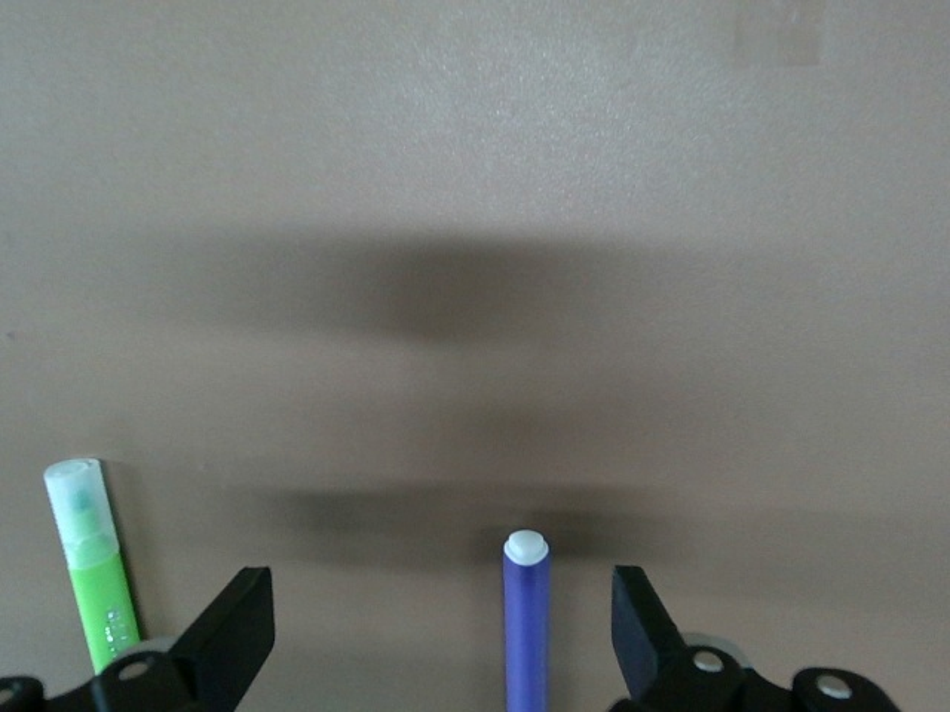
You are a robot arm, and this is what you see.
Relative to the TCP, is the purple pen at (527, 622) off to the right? Yes
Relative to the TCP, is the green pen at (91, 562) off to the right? No
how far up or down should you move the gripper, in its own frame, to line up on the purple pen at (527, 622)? Down by 3.2 cm
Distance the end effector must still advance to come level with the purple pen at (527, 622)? About 3.4 cm
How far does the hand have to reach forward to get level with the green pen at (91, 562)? About 3.3 cm
